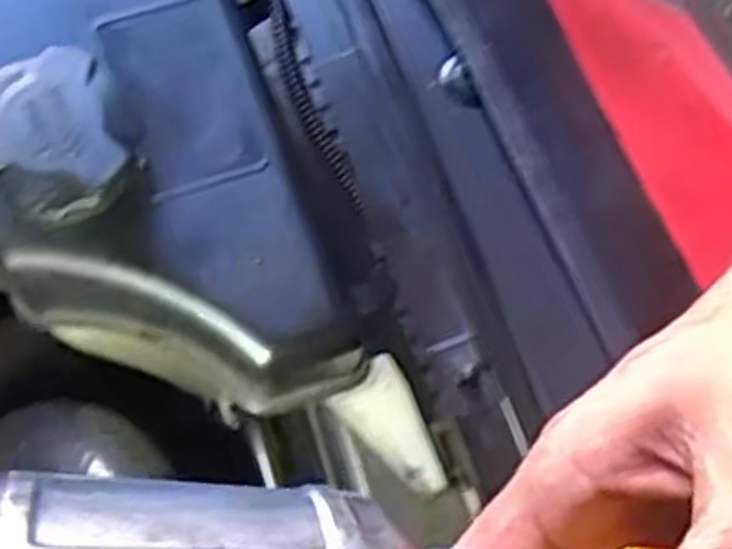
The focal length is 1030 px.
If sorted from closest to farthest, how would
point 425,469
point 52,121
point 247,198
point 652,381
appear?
point 652,381 → point 52,121 → point 247,198 → point 425,469

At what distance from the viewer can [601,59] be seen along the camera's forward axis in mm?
364

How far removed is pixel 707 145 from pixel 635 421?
15.9 cm

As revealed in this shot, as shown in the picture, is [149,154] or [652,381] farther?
[149,154]

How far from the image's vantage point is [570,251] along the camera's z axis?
32.7 cm

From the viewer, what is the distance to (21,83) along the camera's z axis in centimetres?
29.1

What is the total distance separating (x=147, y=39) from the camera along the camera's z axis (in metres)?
0.326

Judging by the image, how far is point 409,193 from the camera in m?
0.329

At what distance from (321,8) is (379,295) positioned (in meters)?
0.096

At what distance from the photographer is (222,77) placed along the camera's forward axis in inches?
12.93

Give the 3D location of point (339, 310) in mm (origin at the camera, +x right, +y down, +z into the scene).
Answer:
(-9, 11, 317)

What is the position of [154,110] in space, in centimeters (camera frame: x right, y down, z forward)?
(-6.7, -5.2, 31.9)

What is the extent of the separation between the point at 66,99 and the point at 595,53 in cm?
18.1

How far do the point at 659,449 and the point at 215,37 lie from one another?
0.184 metres

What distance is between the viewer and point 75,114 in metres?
0.289

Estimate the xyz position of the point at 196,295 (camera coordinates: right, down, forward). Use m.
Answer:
(-0.051, 0.006, 0.306)

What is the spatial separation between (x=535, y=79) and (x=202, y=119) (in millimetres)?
108

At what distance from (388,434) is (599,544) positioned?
10.9cm

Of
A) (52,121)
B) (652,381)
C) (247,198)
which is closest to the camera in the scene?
(652,381)

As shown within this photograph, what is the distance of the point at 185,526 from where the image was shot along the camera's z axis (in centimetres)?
19.7

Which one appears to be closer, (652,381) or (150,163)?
(652,381)

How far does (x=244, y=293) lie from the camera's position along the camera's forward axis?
31.2 centimetres

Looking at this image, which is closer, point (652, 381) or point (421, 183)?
point (652, 381)
